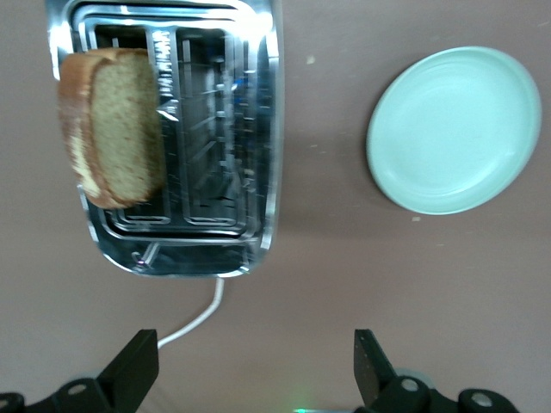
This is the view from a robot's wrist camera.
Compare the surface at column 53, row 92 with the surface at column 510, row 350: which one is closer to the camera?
the surface at column 53, row 92
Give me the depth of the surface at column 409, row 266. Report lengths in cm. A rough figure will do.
49 cm
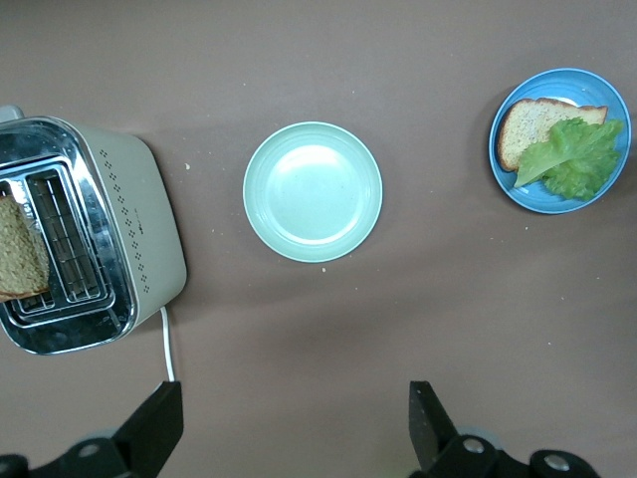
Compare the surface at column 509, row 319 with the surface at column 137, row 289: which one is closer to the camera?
the surface at column 137, row 289
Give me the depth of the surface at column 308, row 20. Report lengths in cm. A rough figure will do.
53 cm
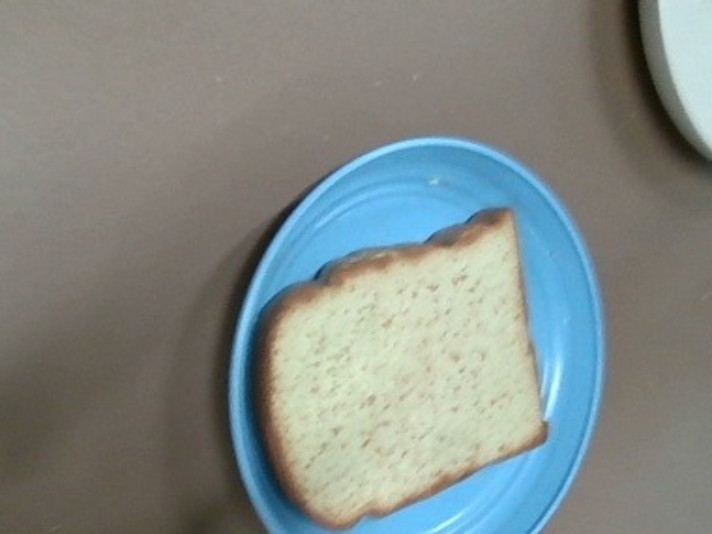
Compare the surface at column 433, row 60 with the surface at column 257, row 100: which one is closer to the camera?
the surface at column 257, row 100
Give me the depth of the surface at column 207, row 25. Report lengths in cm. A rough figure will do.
28 cm
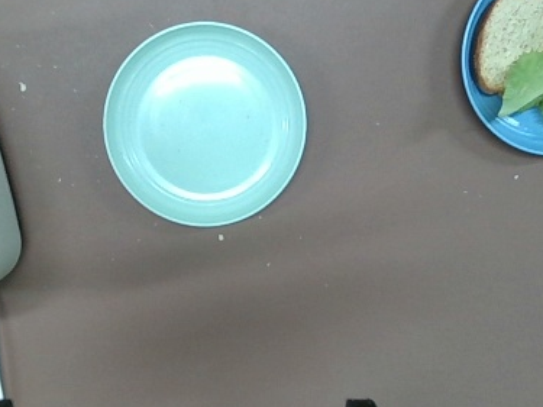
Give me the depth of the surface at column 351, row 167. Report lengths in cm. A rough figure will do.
59 cm
